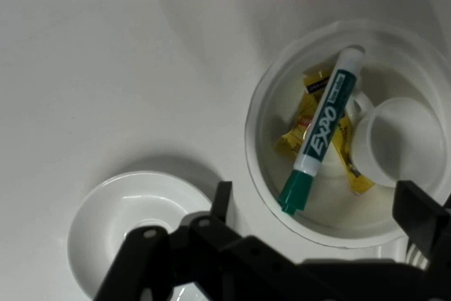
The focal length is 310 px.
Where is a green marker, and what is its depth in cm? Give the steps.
Pixel: (324, 125)
Endpoints: (286, 213), (357, 45)
Apparent span = √((357 − 286)² + (213 − 45)²) = 182 px
Actual span ≈ 11.7 cm
Distance from the camera = focal length × actual span / apparent span = 310 × 11.7 / 182 = 19.9 cm
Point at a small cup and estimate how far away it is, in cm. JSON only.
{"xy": [419, 142], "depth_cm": 20.3}
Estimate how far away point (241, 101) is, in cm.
24.1
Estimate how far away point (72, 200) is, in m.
0.238
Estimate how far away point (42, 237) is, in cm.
23.9
